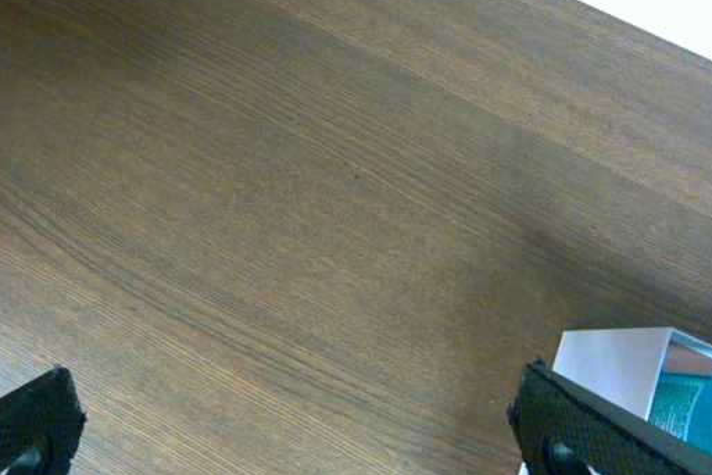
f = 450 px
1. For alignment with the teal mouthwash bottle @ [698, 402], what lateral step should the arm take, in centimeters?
right: 19.9 cm
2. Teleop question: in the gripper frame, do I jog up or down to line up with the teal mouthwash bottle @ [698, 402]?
down
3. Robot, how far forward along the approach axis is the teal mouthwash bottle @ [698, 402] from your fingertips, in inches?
3.6 in
